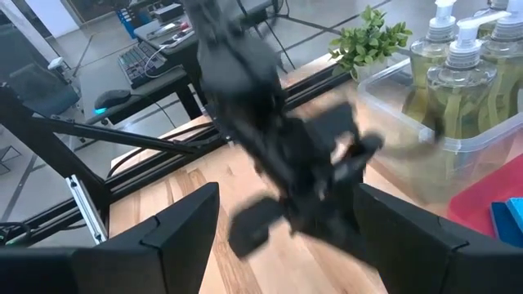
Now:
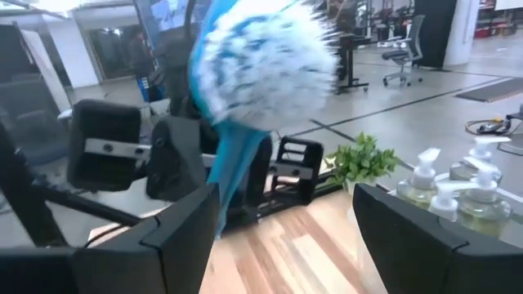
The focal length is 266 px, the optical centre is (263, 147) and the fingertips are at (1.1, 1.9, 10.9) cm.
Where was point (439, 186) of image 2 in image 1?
[460, 27]
